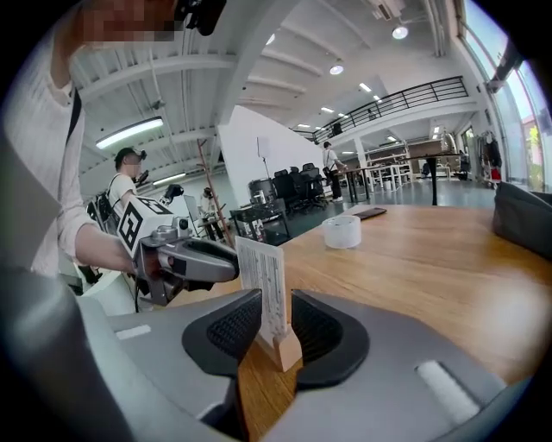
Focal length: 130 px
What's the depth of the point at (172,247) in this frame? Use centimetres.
Approximately 13.8 cm.
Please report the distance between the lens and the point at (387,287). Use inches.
Approximately 6.4 in.
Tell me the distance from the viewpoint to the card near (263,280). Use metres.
Approximately 0.114 m.
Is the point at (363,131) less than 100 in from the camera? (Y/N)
N.
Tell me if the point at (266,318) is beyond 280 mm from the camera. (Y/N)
N.
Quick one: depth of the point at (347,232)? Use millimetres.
Approximately 313 mm.
